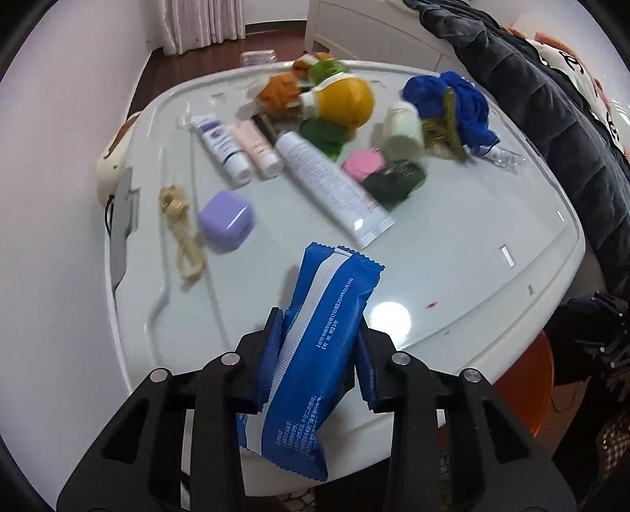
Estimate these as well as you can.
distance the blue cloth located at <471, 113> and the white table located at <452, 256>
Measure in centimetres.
approx 20.1cm
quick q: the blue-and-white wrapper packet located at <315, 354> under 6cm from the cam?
No.
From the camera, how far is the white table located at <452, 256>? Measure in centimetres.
18.0cm.
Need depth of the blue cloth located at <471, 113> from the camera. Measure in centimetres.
Its depth is about 21.9cm.
